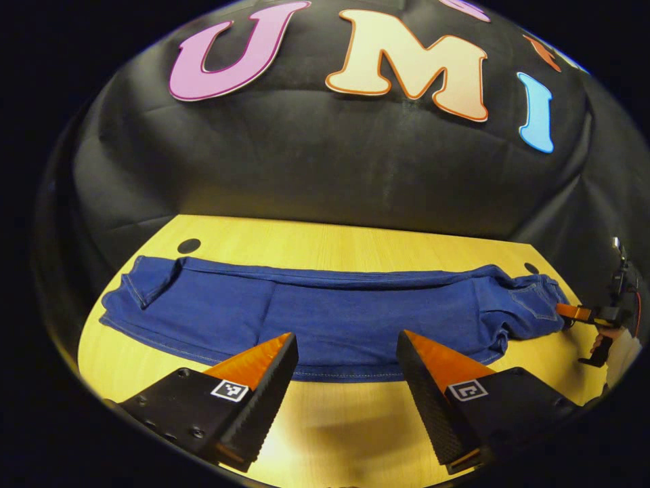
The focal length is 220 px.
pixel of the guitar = not in frame
the surface at <169, 282> camera distance (mm) = 299
pixel of the wall = <350, 169>
the surface at <439, 259> depth (mm) = 401
